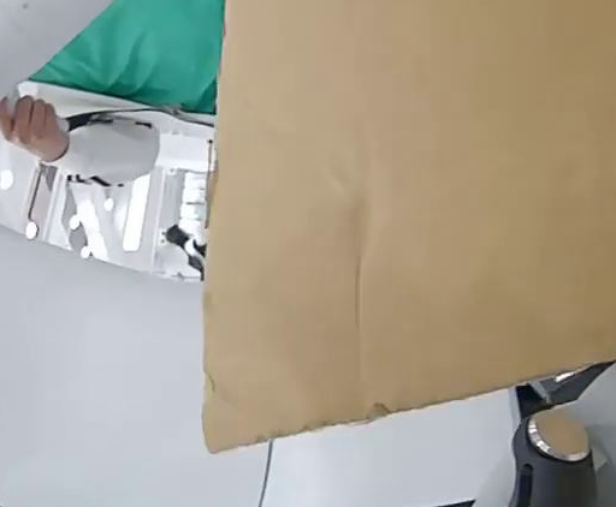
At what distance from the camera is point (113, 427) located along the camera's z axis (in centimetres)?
37.1

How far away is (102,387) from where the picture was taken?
1.233ft

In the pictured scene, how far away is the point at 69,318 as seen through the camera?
38.6 cm

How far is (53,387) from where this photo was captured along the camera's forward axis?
0.36m

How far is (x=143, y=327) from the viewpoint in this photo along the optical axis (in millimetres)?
403

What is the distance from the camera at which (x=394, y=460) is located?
386mm

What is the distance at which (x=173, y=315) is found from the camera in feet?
1.37

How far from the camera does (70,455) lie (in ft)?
1.18
